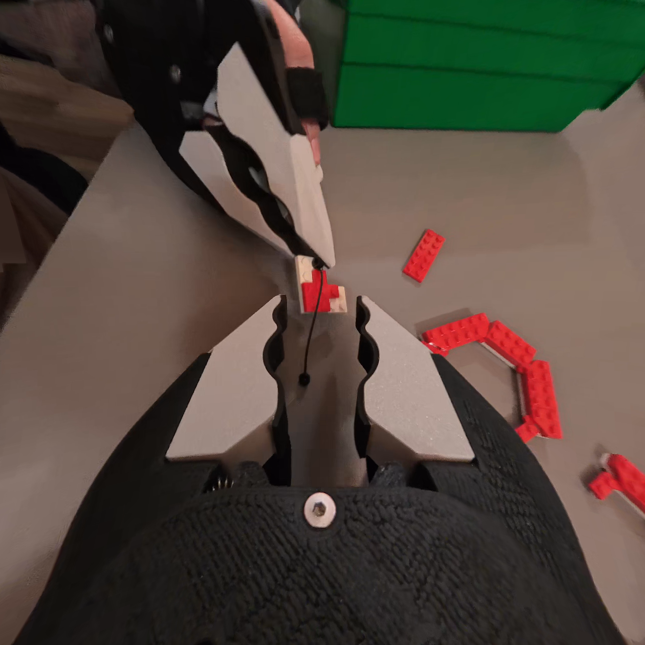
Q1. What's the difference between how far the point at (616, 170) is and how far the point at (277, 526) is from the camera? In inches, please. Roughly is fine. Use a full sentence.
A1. From the camera, the point at (616, 170) is more distant than the point at (277, 526) by 9 inches.

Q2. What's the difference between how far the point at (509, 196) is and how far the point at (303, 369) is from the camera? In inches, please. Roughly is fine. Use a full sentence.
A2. From the camera, the point at (509, 196) is more distant than the point at (303, 369) by 3 inches.

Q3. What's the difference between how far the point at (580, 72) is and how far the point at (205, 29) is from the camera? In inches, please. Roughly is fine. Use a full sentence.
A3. From the camera, the point at (580, 72) is more distant than the point at (205, 29) by 5 inches.

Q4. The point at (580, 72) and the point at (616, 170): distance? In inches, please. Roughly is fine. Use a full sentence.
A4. A string stretched from the point at (580, 72) to the point at (616, 170) would measure 5 inches.

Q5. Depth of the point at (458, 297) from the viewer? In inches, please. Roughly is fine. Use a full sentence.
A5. Along the camera's viewing axis, the point at (458, 297) is 8 inches out.

